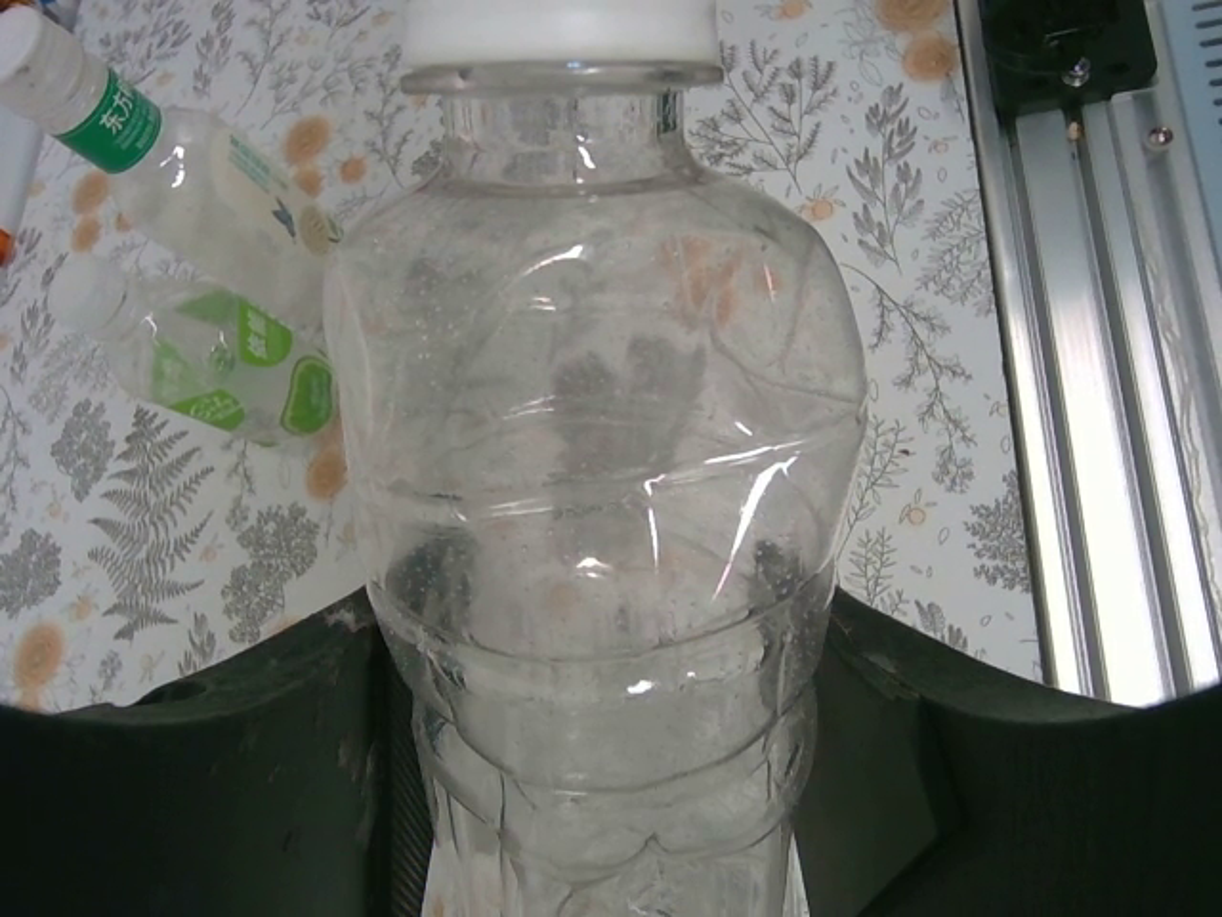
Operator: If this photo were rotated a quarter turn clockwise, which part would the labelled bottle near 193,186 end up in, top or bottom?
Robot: top
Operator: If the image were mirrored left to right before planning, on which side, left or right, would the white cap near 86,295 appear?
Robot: right
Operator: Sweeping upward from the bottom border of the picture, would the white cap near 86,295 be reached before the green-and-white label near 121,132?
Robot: yes
